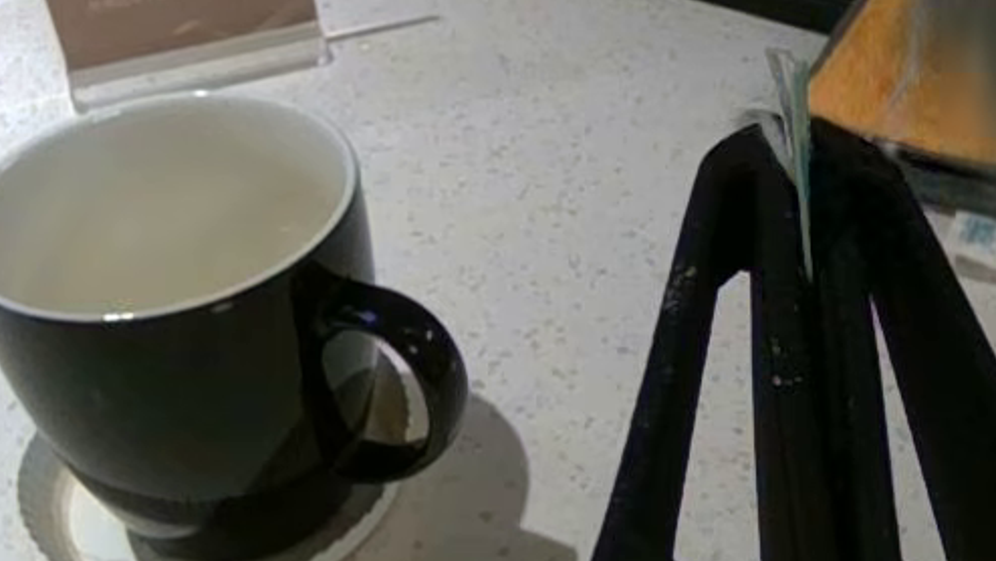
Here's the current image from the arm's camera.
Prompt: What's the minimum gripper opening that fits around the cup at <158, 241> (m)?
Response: 0.086 m

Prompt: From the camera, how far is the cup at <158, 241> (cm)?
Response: 33.5 cm

